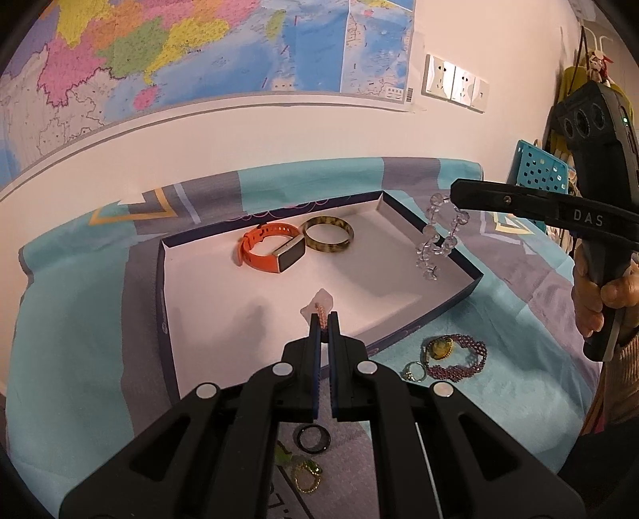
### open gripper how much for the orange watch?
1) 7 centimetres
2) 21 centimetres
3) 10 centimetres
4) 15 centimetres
1)

